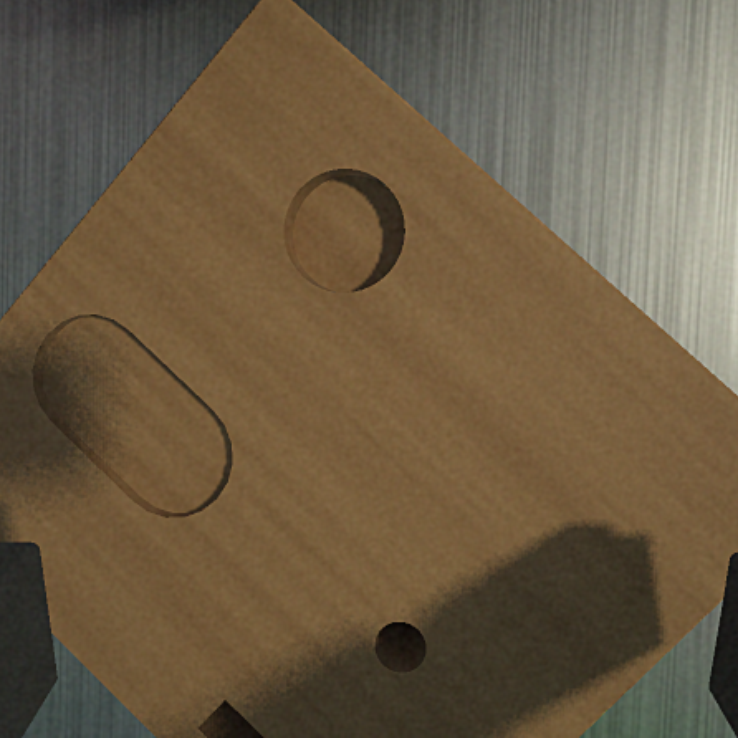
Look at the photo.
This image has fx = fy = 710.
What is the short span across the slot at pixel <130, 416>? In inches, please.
0.9

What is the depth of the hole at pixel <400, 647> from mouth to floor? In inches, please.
0.7

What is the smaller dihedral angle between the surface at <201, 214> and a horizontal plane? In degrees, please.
0

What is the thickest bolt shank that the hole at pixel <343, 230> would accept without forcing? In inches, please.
0.9

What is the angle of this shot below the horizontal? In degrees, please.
80

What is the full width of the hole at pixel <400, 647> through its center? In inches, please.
0.4

